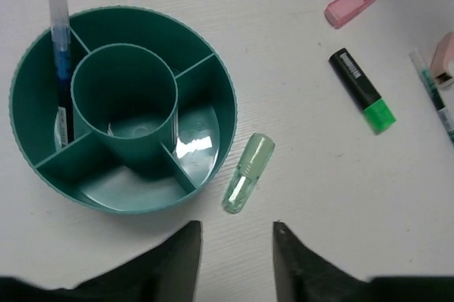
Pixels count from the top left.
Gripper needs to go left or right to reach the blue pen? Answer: To reach the blue pen, the hand has to go left.
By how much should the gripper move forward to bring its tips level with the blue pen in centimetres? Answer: In the pointing direction, the distance still to close between the jaws and the blue pen is 12.8 cm.
